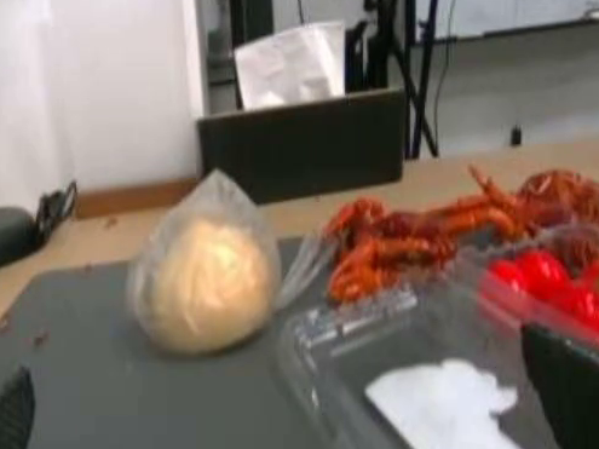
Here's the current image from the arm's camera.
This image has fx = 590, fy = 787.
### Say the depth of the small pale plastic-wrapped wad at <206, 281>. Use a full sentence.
The small pale plastic-wrapped wad at <206, 281> has a depth from the camera of 34.4cm.

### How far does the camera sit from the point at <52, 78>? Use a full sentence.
The distance between the lens and the point at <52, 78> is 72.0cm.

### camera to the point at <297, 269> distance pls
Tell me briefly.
The camera depth at the point at <297, 269> is 42.7cm.

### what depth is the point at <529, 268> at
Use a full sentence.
In this image, the depth of the point at <529, 268> is roughly 34.8cm.

